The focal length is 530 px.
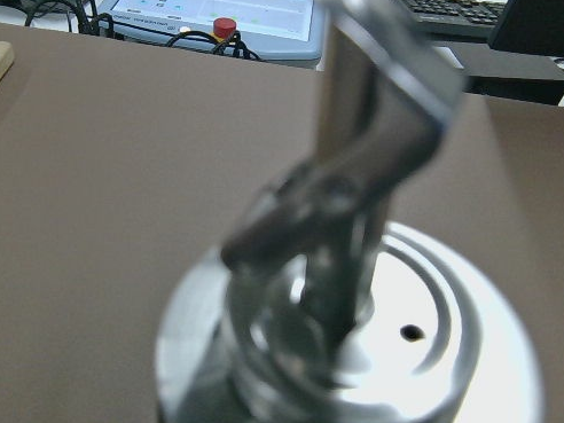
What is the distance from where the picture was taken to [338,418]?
195mm

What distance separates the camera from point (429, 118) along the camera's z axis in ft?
0.436

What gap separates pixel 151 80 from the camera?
434mm

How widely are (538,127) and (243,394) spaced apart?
1.247ft

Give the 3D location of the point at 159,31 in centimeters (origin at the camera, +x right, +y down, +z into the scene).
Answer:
(-14.2, -20.9, 60.3)

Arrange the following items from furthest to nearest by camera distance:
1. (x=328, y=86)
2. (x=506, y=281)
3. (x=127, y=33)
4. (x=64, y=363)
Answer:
1. (x=127, y=33)
2. (x=506, y=281)
3. (x=64, y=363)
4. (x=328, y=86)

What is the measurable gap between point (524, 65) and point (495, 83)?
0.056 metres

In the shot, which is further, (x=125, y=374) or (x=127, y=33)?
(x=127, y=33)

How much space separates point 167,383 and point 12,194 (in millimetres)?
179

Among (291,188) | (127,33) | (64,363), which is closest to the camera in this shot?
(291,188)

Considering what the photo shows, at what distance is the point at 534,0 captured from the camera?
47.1 cm

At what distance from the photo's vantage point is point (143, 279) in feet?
0.969

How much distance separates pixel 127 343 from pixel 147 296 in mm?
30

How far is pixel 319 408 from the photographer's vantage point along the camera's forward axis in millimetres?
197

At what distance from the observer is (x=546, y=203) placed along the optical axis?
39.8 cm

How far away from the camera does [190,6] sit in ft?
2.319

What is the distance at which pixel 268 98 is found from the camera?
0.441 m

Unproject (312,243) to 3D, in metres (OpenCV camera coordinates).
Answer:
(0.009, 0.010, 0.167)

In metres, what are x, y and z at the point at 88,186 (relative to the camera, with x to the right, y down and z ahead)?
(-0.126, -0.016, 0.339)

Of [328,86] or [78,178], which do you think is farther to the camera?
[78,178]

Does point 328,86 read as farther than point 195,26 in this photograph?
No

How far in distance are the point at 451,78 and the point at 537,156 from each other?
1.123ft

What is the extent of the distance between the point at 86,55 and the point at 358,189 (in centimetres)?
37.3
